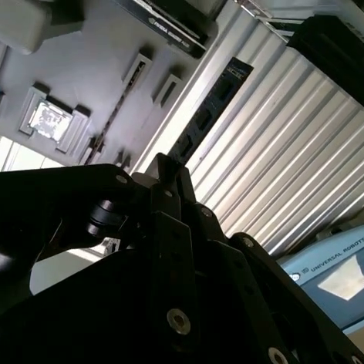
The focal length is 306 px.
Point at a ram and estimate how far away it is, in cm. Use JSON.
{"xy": [216, 104], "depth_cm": 13.7}
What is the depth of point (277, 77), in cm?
32.4
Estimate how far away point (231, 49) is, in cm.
30.9
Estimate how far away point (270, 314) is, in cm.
7.6
